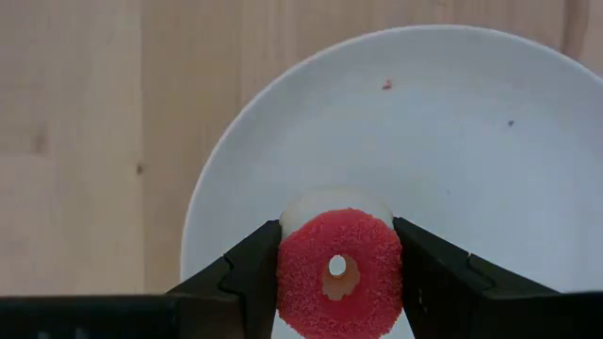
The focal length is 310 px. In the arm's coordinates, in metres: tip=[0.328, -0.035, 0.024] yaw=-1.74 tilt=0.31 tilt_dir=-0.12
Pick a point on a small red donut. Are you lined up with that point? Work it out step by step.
Small red donut: at (338, 274)
Going straight down, the gripper lands at: (332, 225)
Error right in the picture ≈ 0.000 m
Error up in the picture ≈ -0.010 m
Picture right, in the arm's axes = (cos(yaw), sin(yaw)) = (cos(-1.74), sin(-1.74)) = (-0.168, -0.986)
Picture up, in the arm's axes = (-sin(yaw), cos(yaw)) = (0.986, -0.168)
Move = error right * picture right + error up * picture up = 0.000 * (-0.168, -0.986) + (-0.010) * (0.986, -0.168) = (-0.010, 0.002) m
Goal = tip + move = (0.328, -0.035) + (-0.010, 0.002) = (0.318, -0.033) m
Distance to move = sqrt((-0.010)^2 + 0.002^2) = 0.010 m
Lined up (within 0.02 m)? 0.010 < 0.02, so yes
